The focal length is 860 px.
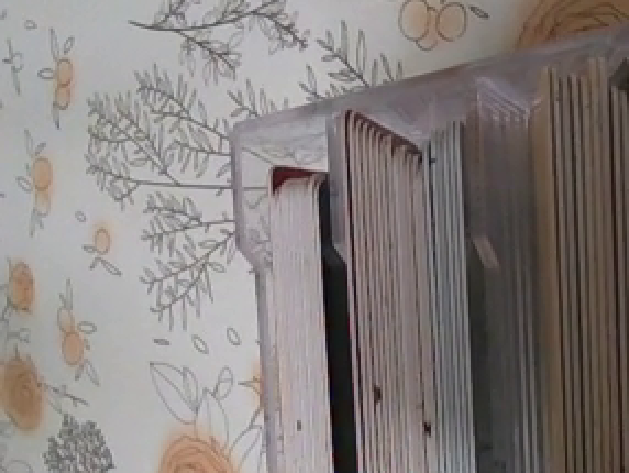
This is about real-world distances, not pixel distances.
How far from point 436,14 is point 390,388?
0.109 m

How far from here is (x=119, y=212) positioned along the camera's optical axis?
0.926 ft

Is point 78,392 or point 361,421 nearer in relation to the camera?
point 361,421

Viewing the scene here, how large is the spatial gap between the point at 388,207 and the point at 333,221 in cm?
1.1

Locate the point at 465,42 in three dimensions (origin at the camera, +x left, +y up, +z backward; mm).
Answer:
(-33, 42, -184)

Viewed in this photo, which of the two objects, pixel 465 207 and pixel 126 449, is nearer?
pixel 465 207

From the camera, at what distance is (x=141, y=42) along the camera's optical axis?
27.0 centimetres

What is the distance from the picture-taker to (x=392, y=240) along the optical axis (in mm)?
104

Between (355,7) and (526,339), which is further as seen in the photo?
(355,7)

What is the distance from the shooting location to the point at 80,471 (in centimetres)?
30.8

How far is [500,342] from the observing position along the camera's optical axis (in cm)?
9.5

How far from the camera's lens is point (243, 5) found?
9.29 inches

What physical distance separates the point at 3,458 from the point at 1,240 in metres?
0.084

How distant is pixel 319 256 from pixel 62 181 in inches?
8.31

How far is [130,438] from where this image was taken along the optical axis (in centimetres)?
28.4

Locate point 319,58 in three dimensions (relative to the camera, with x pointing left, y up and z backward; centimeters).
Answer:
(-0.2, 4.4, -21.6)

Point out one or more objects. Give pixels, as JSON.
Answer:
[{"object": "clear tray", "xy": [476, 84]}]

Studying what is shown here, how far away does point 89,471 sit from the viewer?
304 millimetres
